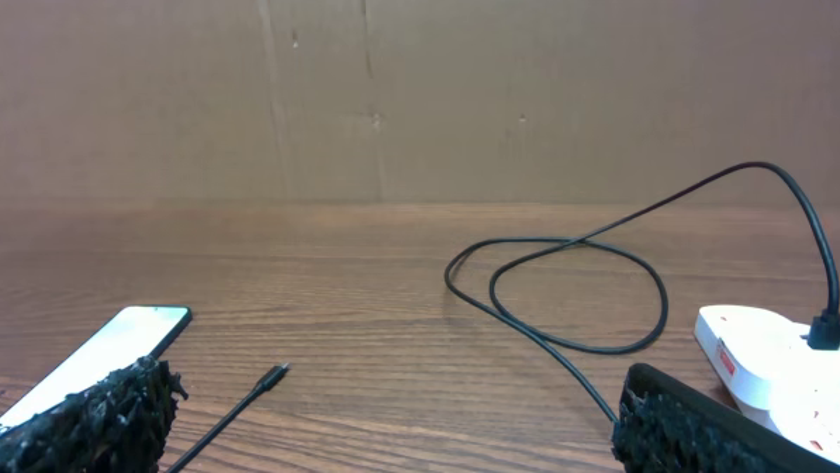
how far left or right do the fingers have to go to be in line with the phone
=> Left: 23.8 centimetres.
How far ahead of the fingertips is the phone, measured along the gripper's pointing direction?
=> 25.4 centimetres.
